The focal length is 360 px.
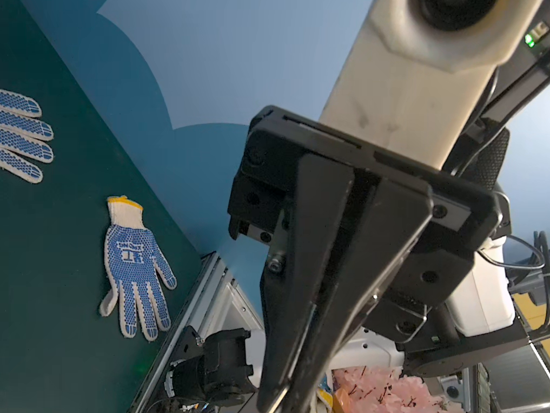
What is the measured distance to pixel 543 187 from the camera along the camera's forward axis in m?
0.648

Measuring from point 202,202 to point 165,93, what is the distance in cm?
20.4

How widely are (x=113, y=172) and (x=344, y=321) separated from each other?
1.930 feet

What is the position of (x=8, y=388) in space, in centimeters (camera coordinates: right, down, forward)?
(-27.3, 17.3, 33.1)

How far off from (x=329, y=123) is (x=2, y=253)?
41.3 cm

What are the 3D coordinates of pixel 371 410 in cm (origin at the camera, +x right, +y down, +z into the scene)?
(24.7, 49.5, 91.9)

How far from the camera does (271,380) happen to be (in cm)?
10.5

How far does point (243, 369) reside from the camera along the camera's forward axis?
459 mm

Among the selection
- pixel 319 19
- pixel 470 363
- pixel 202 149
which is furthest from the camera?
pixel 202 149

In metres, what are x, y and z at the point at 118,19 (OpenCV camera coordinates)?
(-0.267, -0.287, 0.624)

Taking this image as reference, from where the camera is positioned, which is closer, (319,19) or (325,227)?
(325,227)

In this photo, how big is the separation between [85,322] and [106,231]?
0.144 metres

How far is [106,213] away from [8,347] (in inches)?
9.49

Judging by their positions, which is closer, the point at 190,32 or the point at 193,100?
the point at 190,32

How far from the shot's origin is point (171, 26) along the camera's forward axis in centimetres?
62.2

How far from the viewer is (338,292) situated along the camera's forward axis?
112mm

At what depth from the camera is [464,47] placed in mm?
99

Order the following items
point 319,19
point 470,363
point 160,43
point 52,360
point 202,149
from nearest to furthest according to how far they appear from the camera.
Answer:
point 52,360 → point 470,363 → point 319,19 → point 160,43 → point 202,149

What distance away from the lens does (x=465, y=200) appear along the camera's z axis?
0.479 feet

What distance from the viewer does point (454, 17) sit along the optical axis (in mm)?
96

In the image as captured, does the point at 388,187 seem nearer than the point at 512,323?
Yes

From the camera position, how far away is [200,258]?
2.415 feet

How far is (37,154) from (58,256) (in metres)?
0.137
